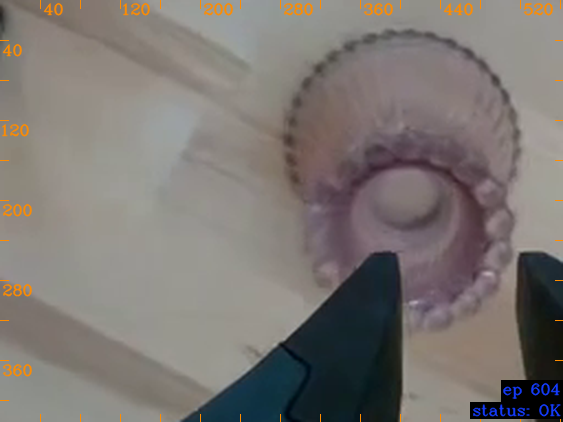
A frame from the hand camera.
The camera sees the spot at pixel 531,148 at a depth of 20.6 centimeters.
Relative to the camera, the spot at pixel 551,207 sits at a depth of 21.0 centimeters.
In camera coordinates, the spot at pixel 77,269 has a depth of 24.2 centimeters.
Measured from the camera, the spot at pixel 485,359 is 22.8 centimeters away.
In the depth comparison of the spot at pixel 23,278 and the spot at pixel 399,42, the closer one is the spot at pixel 399,42.
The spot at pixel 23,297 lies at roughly 24.8 centimeters from the camera.
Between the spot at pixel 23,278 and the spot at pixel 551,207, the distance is 16.8 centimeters.
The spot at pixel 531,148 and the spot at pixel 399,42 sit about 5.1 centimeters from each other.
